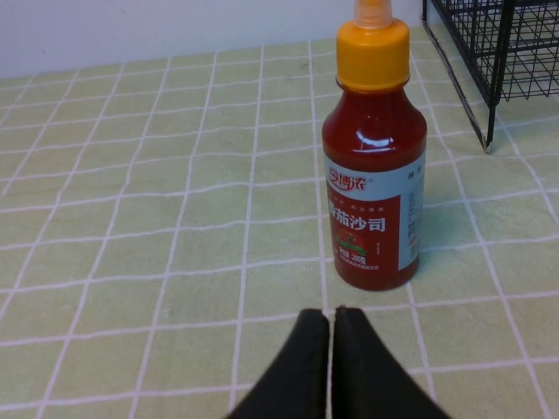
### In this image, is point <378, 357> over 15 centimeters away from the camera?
no

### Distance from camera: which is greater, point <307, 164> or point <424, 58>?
point <424, 58>

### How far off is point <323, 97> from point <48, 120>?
approximately 24.9 centimeters

